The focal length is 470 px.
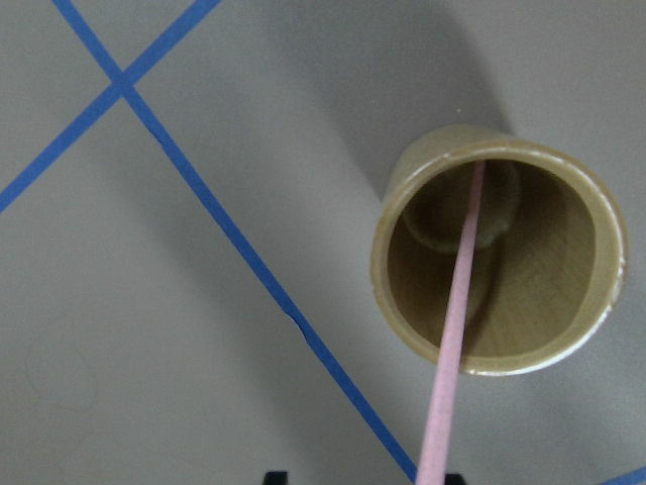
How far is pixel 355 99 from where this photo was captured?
0.270 metres

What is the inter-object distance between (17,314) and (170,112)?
0.208 m

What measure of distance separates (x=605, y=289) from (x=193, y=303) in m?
0.256

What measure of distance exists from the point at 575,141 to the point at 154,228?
0.866 ft

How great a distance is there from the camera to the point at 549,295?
18.2 centimetres

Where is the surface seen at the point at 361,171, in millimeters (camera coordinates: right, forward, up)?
(23, 280, 42)

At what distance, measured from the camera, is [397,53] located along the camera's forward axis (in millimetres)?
259

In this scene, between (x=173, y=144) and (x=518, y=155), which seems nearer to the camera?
(x=518, y=155)

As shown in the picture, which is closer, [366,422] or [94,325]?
[366,422]

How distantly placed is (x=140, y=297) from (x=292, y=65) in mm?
193

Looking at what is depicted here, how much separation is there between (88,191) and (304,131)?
15.8 centimetres

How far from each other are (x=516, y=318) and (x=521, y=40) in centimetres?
15.1

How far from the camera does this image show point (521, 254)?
232mm

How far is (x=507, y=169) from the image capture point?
0.259 meters

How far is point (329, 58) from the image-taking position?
0.266 metres

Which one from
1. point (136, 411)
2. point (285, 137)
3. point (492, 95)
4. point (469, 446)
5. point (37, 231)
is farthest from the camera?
point (136, 411)

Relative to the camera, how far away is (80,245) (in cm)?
33.2

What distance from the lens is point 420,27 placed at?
0.831 feet

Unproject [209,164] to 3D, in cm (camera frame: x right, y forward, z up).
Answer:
(-7.3, 29.7, 4.9)

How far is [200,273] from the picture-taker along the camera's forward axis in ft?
1.049

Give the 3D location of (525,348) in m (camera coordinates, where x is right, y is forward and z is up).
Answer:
(0.071, 0.165, -0.038)

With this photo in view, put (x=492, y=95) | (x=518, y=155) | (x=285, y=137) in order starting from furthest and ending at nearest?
(x=285, y=137)
(x=492, y=95)
(x=518, y=155)

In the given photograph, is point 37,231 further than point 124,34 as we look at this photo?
Yes
